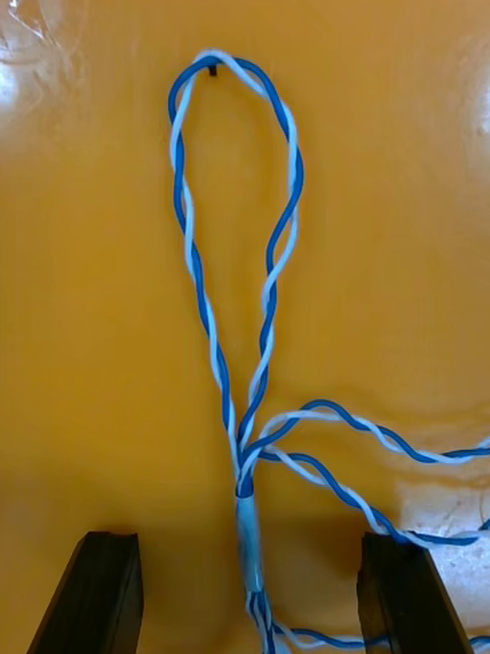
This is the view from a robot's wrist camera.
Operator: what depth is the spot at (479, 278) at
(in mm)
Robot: 90 millimeters
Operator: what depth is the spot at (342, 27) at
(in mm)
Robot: 78 millimeters
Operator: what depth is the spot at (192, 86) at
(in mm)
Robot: 81 millimeters
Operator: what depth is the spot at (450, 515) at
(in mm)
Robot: 107 millimeters
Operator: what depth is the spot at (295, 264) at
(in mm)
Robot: 90 millimeters
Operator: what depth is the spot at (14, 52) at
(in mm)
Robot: 79 millimeters
